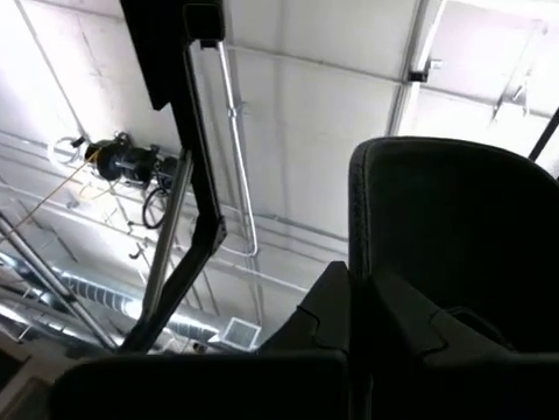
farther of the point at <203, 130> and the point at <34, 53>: point at <34, 53>
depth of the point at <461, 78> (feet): 5.3
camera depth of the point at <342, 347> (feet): 0.2
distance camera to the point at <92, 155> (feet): 9.8
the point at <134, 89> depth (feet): 8.2
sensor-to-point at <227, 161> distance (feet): 8.8
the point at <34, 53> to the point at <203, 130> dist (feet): 8.4
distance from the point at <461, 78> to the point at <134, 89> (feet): 6.4
